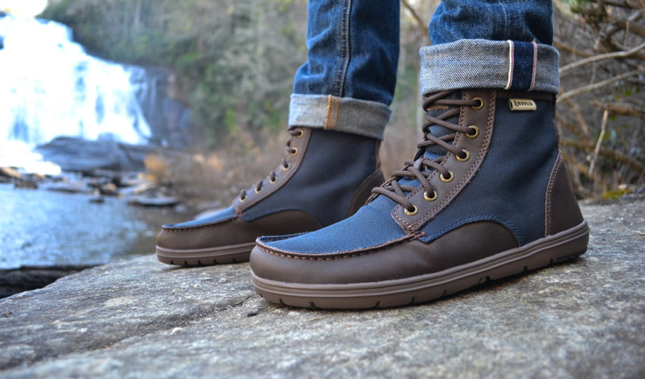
Question: Compute the depth of the jean cuff at pixel (490, 65) in camera coordinates.
Options: 1055 millimetres | 640 millimetres | 1740 millimetres | 2868 millimetres
Answer: 640 millimetres

Question: How far off is the brown leather boot at pixel (442, 214) from whoever took this picture?
Options: 1036 millimetres | 639 millimetres
Answer: 639 millimetres

Question: Tell me the actual length of the brown leather boot at pixel (442, 214).
Options: 1737 millimetres | 287 millimetres | 953 millimetres | 523 millimetres
Answer: 287 millimetres

Question: Please tell me how long the rubber outsole at pixel (429, 283) is.
Options: 168 millimetres | 278 millimetres | 61 millimetres | 101 millimetres
Answer: 278 millimetres

